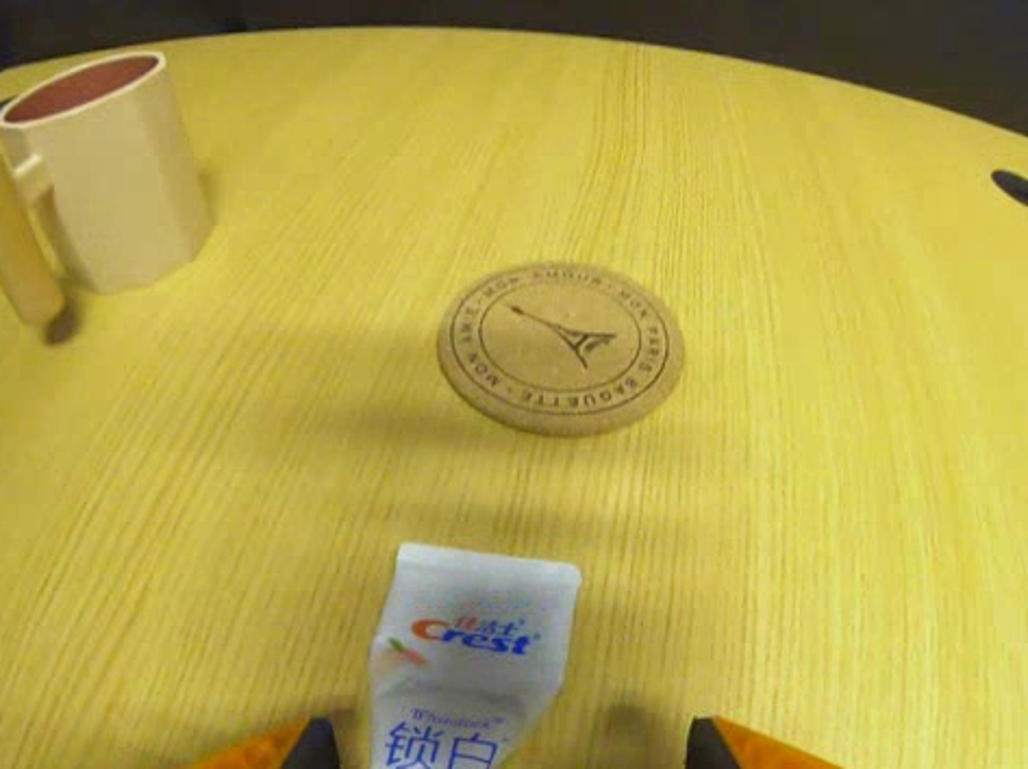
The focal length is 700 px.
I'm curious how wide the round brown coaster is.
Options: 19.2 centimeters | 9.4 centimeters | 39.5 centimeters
9.4 centimeters
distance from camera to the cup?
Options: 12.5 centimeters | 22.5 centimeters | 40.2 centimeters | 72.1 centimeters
22.5 centimeters
